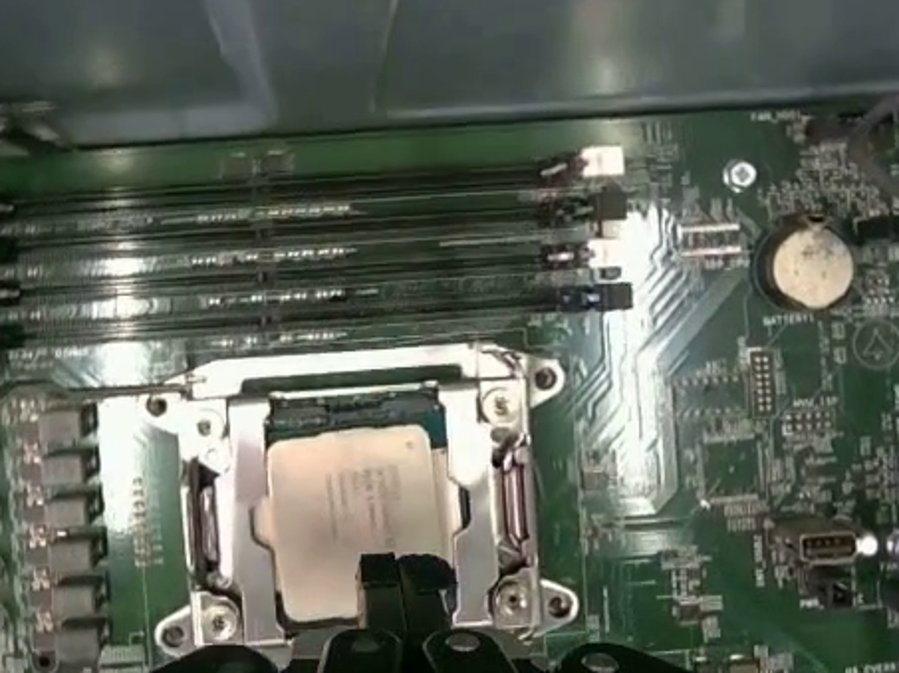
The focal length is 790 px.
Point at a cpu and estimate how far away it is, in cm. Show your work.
Position in the image: (356, 489)
Edges: (258, 542), (448, 501)
Apparent span = sqrt((448 - 258)**2 + (542 - 501)**2) = 194 px
Physical span ~ 4.5 cm
Distance from the camera = focal length * physical span / apparent span = 790 * 4.5 / 194 = 18.3 cm
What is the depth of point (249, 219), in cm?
18.9
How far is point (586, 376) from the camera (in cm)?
19.3
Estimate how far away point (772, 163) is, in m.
0.19
